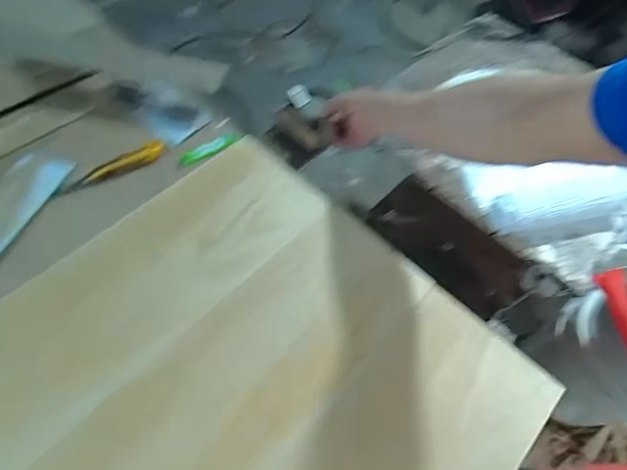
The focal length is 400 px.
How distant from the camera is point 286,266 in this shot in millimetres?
574

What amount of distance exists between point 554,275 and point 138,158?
28.60 inches

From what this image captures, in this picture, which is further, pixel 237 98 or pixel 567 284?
pixel 237 98

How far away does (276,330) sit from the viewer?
0.54m

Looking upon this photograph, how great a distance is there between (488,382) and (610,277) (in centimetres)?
31.9

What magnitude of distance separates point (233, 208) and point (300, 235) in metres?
0.11

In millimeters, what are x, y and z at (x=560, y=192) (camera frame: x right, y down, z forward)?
(402, -69, 658)

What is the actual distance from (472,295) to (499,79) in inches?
22.83

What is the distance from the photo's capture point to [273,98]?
1.74m

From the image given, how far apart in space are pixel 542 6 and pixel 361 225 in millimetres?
1458

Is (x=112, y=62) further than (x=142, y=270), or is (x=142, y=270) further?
(x=112, y=62)

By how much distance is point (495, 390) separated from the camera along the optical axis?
507mm

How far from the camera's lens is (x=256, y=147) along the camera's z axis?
0.66 m

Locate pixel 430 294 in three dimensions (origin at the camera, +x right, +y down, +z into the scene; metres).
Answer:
(0.161, 0.082, 0.556)

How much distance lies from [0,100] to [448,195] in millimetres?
821

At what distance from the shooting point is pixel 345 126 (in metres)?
0.69

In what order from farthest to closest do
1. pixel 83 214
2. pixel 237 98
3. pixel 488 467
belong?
pixel 237 98 > pixel 83 214 > pixel 488 467

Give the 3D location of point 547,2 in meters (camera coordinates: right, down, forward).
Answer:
(0.864, -0.858, 1.491)

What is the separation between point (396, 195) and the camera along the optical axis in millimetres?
934

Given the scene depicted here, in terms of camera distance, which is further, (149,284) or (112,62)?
(112,62)

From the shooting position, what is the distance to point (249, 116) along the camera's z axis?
70.01 inches

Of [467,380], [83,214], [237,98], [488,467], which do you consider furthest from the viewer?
[237,98]

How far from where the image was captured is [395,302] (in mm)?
558
